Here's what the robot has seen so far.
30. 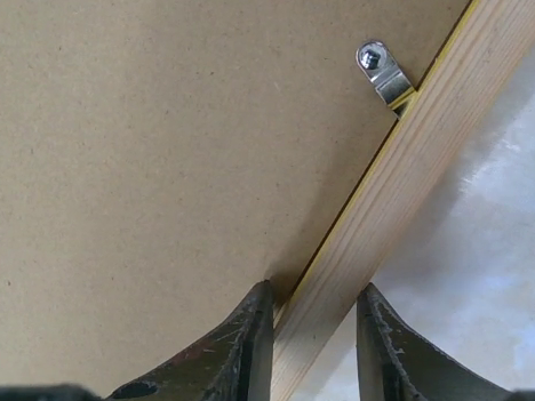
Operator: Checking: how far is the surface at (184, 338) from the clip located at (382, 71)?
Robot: 10.6 cm
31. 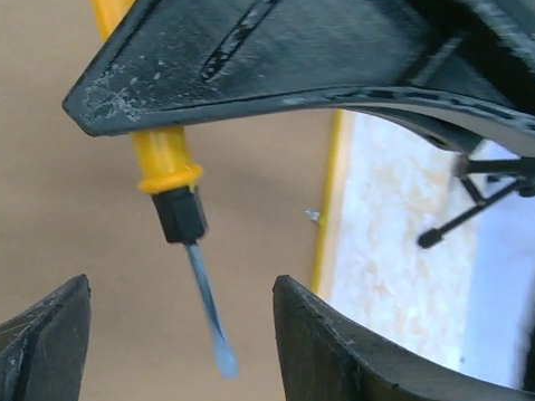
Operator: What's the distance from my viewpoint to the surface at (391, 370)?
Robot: 8.4 cm
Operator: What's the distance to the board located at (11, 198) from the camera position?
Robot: 25.3 cm
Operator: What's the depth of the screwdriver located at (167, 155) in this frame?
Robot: 12.6 cm
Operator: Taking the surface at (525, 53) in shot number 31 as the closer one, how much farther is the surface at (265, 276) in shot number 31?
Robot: 26.5 cm
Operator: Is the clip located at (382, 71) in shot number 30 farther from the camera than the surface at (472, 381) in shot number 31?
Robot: yes
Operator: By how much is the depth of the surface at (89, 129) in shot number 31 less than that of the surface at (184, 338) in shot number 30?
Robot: 5.2 cm
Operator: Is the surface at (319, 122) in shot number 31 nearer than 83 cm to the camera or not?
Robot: yes
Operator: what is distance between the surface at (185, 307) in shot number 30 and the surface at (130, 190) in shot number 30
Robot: 4.1 cm
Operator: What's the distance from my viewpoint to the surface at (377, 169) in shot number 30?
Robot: 12.5 cm
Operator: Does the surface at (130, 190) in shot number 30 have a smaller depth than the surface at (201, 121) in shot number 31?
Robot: no
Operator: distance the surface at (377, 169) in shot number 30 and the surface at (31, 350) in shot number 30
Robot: 14.1 cm
